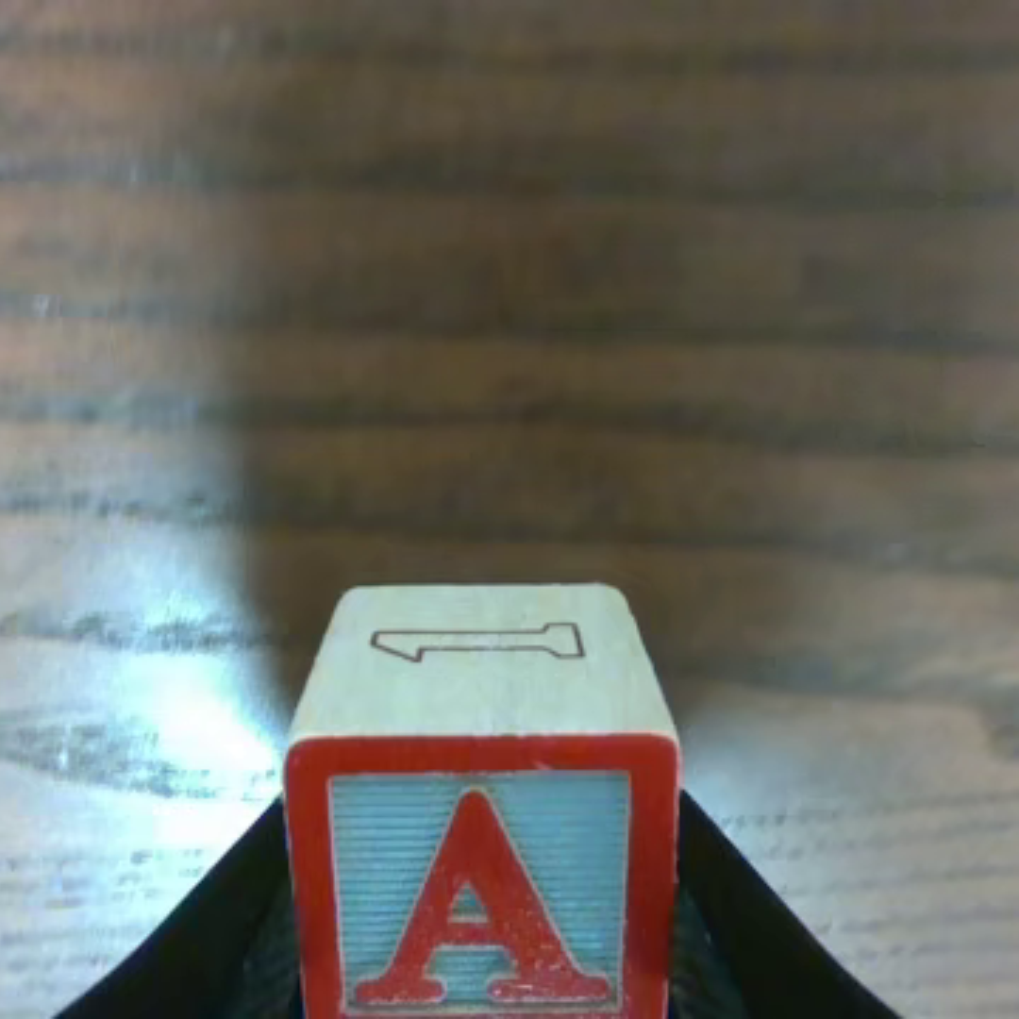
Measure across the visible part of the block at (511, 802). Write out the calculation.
Real span ~ 2.9 cm
Opposite edges: (287, 802), (675, 802)
Span in pixels = 675 - 287 = 388 px
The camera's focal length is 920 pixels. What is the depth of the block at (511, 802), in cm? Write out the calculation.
Distance from the camera = focal length * real span / span in pixels = 920 * 2.9 / 388 = 6.9 cm
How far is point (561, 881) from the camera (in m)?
0.069
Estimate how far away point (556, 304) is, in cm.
8.7
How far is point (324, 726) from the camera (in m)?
0.068
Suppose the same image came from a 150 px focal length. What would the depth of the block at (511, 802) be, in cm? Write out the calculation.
Distance from the camera = focal length * real span / span in pixels = 150 * 2.9 / 388 = 1.1 cm
